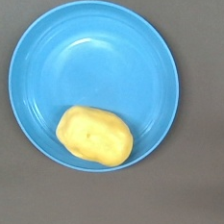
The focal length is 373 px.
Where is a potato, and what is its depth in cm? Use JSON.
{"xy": [93, 135], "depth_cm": 41.9}
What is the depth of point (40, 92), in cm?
45.2
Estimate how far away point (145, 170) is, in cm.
48.8
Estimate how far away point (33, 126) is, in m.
0.458
